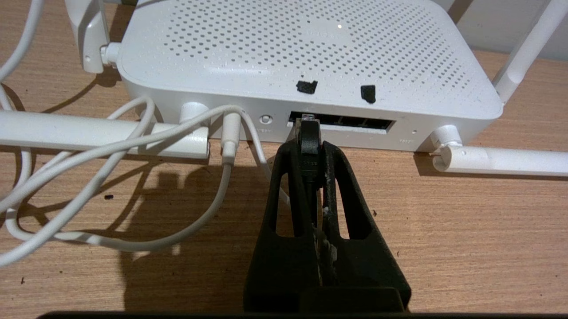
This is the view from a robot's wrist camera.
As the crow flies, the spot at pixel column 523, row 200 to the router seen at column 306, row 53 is 6.3 inches.
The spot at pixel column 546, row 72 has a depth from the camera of 10.2 inches.
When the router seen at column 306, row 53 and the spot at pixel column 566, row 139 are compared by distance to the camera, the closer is the router seen at column 306, row 53.
